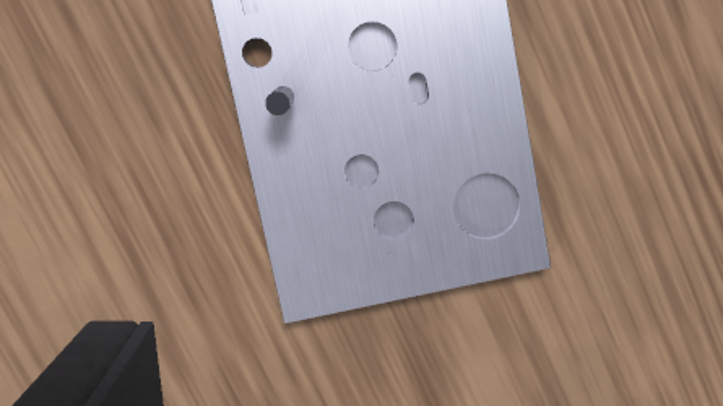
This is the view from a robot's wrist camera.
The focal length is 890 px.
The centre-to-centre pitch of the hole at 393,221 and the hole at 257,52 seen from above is 10.4 centimeters.
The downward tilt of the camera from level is 79°.
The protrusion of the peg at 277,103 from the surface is 3.9 centimeters.
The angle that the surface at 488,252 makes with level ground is 0°.
